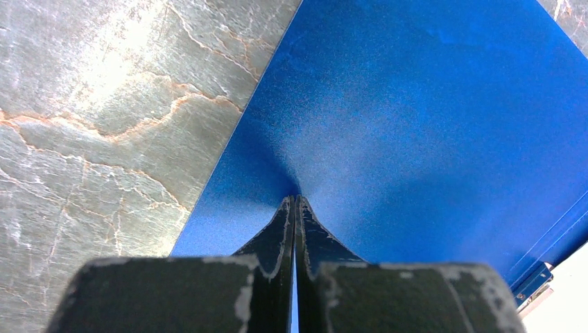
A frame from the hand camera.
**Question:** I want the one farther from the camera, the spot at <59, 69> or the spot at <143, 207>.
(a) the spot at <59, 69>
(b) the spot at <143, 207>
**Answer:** b

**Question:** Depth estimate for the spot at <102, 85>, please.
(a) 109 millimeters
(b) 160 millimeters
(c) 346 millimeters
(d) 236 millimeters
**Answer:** a

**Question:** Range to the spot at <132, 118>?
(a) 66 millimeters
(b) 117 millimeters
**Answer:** b

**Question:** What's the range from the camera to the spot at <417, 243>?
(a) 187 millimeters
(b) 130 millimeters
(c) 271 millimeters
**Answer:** a

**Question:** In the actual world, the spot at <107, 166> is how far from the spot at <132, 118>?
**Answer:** 24 millimeters.

